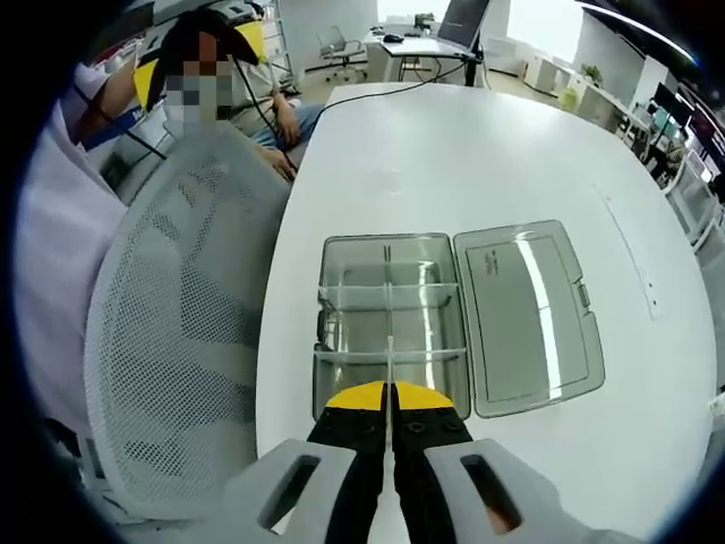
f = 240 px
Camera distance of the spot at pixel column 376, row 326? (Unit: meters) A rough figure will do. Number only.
0.22
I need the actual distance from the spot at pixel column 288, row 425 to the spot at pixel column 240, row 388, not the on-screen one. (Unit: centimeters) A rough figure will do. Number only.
8
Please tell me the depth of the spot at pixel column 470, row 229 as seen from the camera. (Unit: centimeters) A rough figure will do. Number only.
27
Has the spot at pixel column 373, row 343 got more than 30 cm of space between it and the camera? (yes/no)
no
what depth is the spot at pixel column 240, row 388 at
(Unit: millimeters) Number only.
212
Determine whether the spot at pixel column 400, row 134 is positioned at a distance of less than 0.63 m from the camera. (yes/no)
yes
